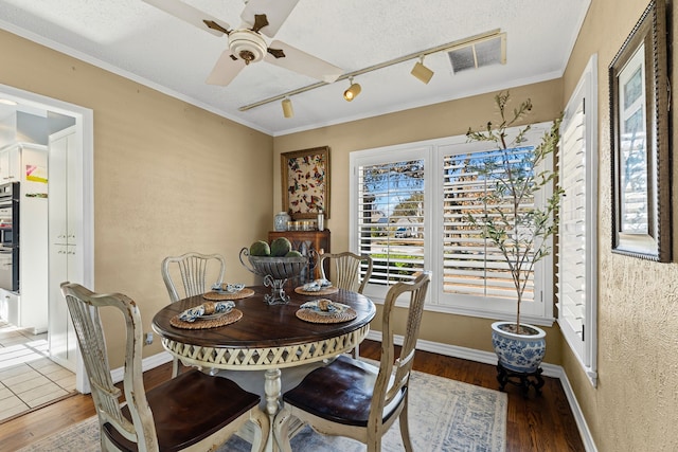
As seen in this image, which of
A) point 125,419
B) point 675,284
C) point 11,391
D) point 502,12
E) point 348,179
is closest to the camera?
point 675,284

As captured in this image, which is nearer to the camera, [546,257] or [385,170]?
[546,257]

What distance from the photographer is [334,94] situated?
3191 mm

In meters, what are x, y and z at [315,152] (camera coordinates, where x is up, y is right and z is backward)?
(0.94, -0.31, -4.02)

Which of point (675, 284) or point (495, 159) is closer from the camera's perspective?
point (675, 284)

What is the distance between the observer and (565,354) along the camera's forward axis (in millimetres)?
2525

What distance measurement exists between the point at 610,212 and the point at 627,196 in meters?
0.25

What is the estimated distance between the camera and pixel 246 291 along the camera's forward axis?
213 centimetres

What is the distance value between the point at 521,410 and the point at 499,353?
0.39 metres

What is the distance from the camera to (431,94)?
319cm

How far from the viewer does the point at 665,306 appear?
3.22ft

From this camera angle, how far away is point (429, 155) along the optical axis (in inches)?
128

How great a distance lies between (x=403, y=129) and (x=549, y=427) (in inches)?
112

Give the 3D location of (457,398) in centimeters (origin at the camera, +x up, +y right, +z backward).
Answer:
(-130, 89, -236)

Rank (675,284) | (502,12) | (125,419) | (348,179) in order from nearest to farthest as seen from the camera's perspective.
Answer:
1. (675,284)
2. (125,419)
3. (502,12)
4. (348,179)

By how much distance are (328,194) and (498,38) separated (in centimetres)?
232

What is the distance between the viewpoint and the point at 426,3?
189 centimetres

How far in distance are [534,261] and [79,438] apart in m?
3.33

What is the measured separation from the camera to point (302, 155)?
4137mm

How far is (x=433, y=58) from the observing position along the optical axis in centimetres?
251

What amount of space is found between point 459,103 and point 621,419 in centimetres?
275

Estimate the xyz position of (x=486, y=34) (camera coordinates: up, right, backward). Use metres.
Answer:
(1.33, 1.03, -2.17)

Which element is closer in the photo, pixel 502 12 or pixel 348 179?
pixel 502 12
